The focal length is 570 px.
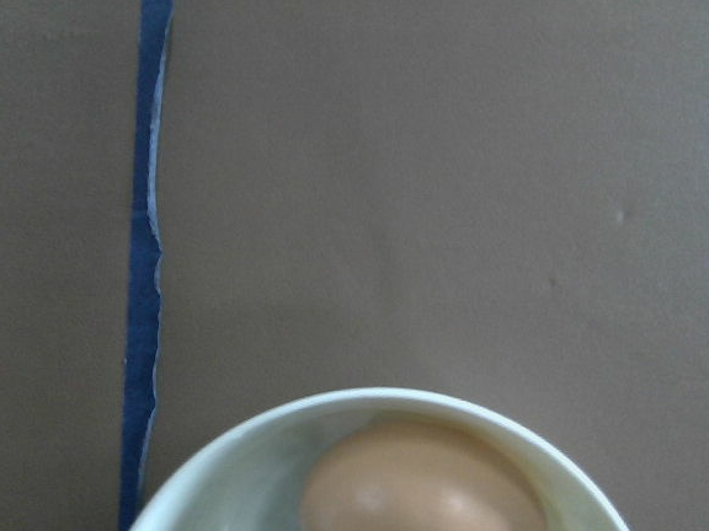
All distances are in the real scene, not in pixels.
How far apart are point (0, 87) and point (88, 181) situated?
0.135 ft

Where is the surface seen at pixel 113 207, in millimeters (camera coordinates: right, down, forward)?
(-73, -18, 174)

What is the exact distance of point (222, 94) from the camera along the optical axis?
17.7cm

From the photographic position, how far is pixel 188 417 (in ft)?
0.554

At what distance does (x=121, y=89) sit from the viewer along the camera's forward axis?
0.176m

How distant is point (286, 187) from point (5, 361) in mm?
100

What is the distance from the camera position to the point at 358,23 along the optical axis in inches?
7.05

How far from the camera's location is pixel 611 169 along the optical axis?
0.579ft

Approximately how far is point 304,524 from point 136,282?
0.086 metres

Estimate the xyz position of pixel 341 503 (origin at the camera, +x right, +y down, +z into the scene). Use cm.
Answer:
(-0.3, 5.7, 13.6)

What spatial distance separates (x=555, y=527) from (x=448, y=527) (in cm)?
4.1

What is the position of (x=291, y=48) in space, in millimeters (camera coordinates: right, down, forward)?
(-20, -67, 178)

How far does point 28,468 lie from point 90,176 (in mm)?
90

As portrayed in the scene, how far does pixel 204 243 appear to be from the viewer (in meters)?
0.173

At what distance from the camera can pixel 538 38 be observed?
17.9 cm

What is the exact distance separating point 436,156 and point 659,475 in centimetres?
11.5

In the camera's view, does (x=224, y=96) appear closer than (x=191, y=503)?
No

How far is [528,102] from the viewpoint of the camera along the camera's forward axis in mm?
178

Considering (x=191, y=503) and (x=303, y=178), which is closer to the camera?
(x=191, y=503)

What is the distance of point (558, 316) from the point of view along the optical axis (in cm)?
17.3
